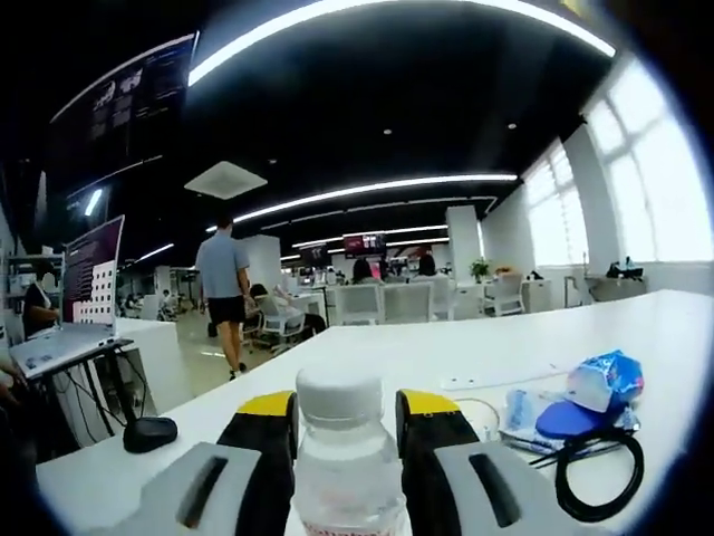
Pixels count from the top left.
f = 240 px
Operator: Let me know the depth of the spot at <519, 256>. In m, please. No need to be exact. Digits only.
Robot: 4.2
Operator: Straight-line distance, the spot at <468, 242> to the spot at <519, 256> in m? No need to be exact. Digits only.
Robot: 1.4
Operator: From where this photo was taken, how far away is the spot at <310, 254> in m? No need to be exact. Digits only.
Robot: 3.8
